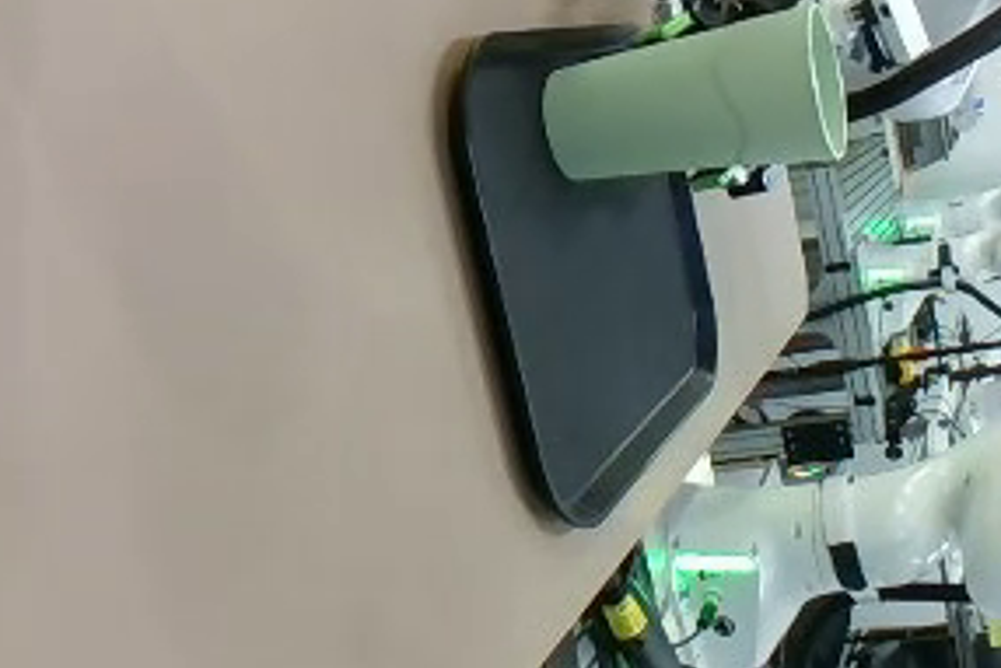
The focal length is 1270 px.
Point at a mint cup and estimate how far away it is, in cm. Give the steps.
Pixel: (750, 92)
Edge pixels: (682, 37), (704, 168)
Size in pixels = sqrt((704 - 682)^2 + (168 - 37)^2) = 133 px
Physical size: about 7.3 cm
Distance = focal length * physical size / size in pixels = 1270 * 7.3 / 133 = 69.7 cm
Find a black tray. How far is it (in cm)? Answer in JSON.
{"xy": [593, 267], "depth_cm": 73.3}
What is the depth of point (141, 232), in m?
0.380
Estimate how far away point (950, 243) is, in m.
2.862
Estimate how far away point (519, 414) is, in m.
0.615
